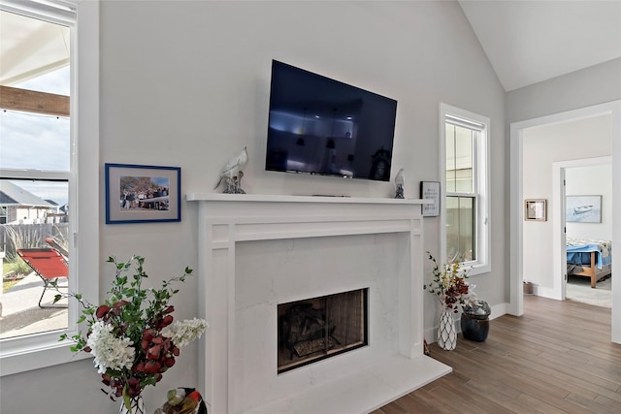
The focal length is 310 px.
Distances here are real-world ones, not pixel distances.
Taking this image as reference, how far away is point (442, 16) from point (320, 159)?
7.62 feet

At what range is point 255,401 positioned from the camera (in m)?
2.03

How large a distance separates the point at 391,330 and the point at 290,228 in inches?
56.6

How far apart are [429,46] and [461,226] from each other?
77.2 inches

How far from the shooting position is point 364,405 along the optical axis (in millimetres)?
2049

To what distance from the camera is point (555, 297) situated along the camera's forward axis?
4.64 meters

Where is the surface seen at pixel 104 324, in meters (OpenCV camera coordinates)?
(-0.88, 0.50, 1.33)

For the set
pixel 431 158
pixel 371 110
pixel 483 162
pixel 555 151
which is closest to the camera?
pixel 371 110

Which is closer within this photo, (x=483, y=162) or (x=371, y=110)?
(x=371, y=110)

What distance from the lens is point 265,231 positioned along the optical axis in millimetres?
1942

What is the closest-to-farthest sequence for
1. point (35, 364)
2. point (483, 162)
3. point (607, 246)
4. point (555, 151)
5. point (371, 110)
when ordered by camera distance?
point (35, 364) → point (371, 110) → point (483, 162) → point (555, 151) → point (607, 246)

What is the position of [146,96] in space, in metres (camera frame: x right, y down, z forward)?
(-0.89, -0.60, 1.70)

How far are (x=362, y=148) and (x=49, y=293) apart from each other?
2116 mm

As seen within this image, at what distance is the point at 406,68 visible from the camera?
2.91 m

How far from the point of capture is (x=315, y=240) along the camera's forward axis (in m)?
2.29

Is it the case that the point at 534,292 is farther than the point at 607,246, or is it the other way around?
the point at 607,246

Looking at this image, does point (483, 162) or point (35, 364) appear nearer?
point (35, 364)

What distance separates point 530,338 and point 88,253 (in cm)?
388

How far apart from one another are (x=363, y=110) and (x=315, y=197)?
2.76ft

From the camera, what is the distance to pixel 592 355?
282 centimetres

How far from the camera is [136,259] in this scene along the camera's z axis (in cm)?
151

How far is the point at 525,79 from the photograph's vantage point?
12.2 ft

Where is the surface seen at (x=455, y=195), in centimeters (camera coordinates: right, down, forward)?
(161, -13, 348)
